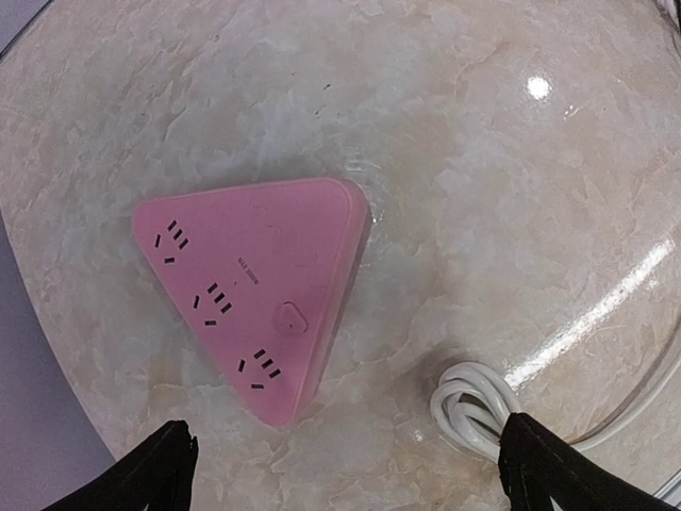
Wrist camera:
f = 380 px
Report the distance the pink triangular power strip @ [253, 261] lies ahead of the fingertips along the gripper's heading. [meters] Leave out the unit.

0.10

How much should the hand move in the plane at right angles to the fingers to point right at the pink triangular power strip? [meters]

0.04 to the left, then 0.01 up

